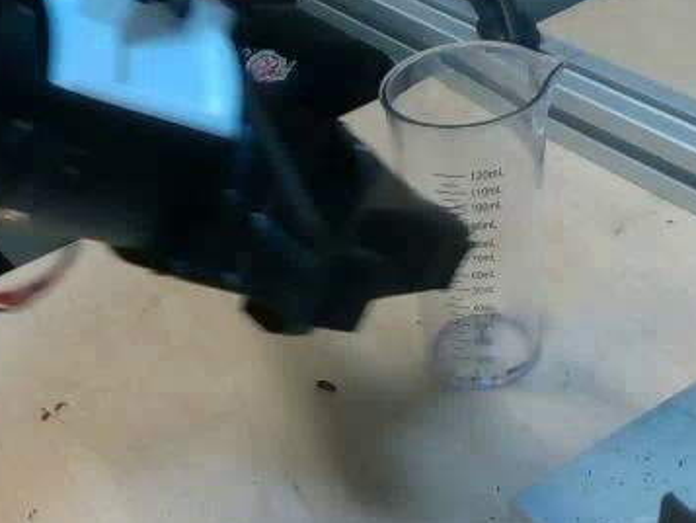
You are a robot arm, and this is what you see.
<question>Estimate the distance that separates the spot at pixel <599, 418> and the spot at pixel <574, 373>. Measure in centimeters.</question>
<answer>2.4 cm</answer>
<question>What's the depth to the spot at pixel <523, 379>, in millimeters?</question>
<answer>435 mm</answer>
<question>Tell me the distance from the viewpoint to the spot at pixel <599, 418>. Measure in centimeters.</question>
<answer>41.5 cm</answer>
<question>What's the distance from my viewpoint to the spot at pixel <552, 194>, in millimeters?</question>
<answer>523 mm</answer>
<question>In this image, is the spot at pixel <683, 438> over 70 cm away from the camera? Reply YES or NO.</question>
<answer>NO</answer>
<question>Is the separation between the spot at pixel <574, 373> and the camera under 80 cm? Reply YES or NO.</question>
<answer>YES</answer>
